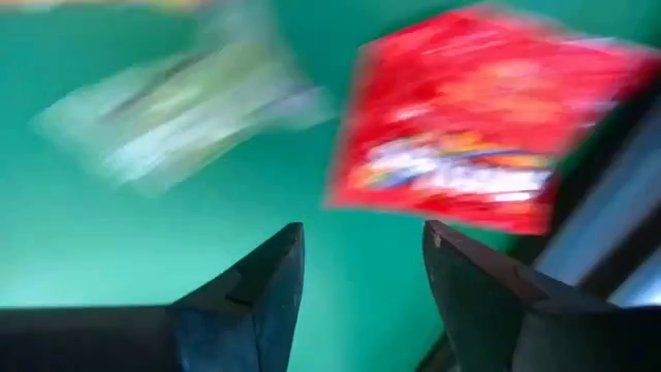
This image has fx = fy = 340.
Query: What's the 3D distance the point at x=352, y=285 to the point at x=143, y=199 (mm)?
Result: 93
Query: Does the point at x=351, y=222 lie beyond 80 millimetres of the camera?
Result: yes
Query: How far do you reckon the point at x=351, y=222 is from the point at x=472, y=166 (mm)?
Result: 49
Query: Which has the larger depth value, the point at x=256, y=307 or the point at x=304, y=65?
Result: point at x=304, y=65
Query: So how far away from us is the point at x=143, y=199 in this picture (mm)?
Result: 116
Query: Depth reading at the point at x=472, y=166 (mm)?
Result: 115
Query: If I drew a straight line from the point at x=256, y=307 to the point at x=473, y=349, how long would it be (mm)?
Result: 51
